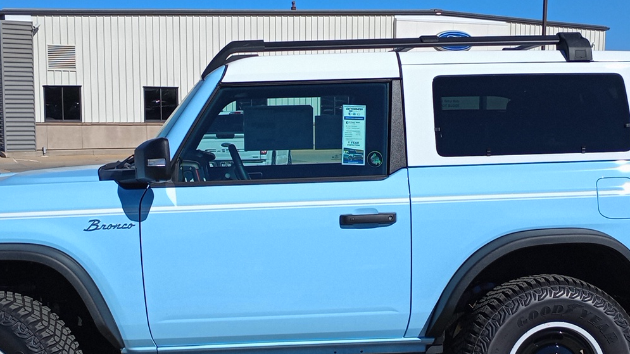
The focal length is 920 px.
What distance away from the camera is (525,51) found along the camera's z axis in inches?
189

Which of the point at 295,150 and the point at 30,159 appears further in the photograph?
the point at 30,159

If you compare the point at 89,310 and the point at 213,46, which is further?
the point at 213,46

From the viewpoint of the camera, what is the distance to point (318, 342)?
176 inches

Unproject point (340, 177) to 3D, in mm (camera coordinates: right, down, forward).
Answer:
(123, 1, 4464)

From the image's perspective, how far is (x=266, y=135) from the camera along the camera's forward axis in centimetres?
459

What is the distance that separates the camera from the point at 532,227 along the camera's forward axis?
4.47 meters

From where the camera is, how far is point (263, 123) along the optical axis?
180 inches

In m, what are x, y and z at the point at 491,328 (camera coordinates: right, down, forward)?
(0.86, 0.74, 4.44)

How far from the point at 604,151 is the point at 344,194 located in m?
1.32

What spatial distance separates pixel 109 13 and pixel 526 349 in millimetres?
29511

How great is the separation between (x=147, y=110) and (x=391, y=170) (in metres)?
29.7

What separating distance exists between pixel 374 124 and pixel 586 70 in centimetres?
110

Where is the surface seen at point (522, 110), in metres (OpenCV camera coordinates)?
(1.03, -0.33, 4.60)

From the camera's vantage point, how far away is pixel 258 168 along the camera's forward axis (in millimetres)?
4570

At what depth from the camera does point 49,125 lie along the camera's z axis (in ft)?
107

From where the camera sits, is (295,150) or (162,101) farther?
(162,101)

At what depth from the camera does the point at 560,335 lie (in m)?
4.53

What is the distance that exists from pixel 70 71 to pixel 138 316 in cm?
2943

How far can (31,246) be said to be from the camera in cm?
429

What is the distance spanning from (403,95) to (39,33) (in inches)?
1160
